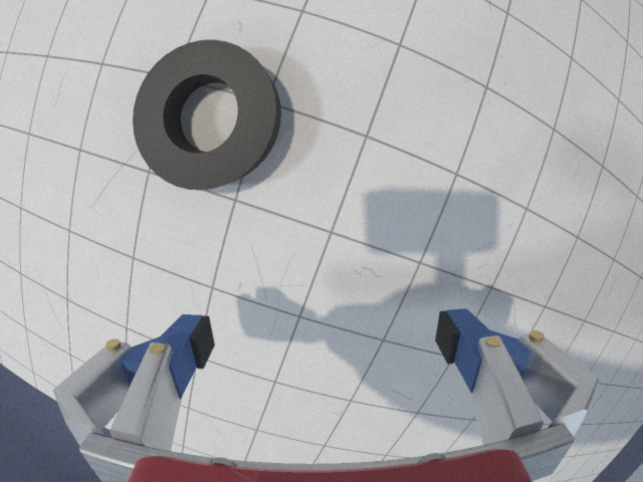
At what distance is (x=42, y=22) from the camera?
0.113m

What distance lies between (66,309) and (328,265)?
16.6 cm

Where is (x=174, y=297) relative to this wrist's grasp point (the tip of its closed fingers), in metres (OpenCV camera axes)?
(-0.078, 0.000, 0.055)

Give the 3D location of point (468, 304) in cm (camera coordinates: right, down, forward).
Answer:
(7.9, 3.4, 16.3)

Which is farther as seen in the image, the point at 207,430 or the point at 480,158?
the point at 207,430

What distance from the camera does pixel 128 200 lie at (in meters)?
0.145

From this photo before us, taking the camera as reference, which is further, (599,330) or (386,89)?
(599,330)

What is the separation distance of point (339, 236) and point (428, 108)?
72 millimetres

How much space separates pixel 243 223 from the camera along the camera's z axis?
0.149 m

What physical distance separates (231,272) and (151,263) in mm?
44

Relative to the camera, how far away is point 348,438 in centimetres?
18.9

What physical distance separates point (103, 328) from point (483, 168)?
8.97 inches

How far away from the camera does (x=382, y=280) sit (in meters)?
0.158

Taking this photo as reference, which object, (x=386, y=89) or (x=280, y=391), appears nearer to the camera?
(x=386, y=89)

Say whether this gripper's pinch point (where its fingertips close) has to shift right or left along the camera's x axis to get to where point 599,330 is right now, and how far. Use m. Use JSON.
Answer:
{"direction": "right", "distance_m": 0.200}

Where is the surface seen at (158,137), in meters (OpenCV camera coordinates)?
(-0.066, -0.042, 0.119)

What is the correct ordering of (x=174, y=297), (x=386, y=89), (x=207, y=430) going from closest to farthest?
(x=386, y=89) → (x=174, y=297) → (x=207, y=430)

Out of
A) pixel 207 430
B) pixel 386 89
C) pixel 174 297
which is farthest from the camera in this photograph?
pixel 207 430

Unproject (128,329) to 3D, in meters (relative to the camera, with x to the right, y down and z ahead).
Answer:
(-0.112, 0.052, 0.165)

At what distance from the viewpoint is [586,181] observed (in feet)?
0.474

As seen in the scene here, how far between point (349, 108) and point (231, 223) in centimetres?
7.4

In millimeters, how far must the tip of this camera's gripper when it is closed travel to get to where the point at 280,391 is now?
95

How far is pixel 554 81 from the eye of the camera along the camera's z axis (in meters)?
0.130

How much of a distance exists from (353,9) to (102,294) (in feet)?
0.645

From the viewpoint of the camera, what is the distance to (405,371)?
0.174 metres

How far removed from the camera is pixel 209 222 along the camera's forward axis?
149 millimetres

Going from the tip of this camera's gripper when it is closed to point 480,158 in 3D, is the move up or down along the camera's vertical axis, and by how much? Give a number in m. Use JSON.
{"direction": "up", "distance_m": 0.069}
